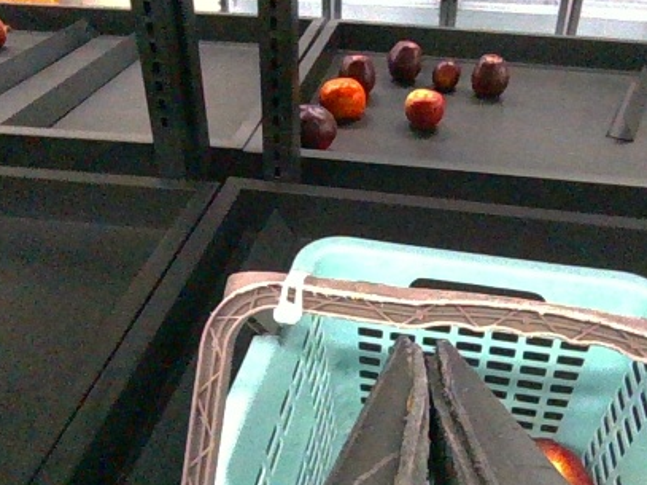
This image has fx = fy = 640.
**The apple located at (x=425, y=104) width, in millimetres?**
75 millimetres

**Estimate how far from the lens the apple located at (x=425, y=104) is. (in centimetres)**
119.8 centimetres

